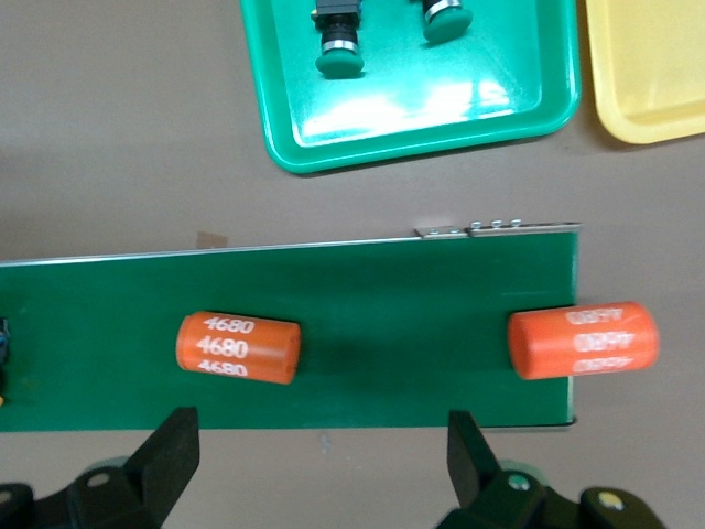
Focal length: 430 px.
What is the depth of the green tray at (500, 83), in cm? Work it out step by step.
Physical size ≈ 25.4 cm
Opposite edges: (256, 86), (579, 86)
Apparent size = 579 - 256 = 323 px
Distance = focal length · physical size / apparent size = 430 · 25.4 / 323 = 33.8 cm
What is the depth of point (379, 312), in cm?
32.1
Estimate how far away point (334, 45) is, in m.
0.330
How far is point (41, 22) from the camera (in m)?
0.376
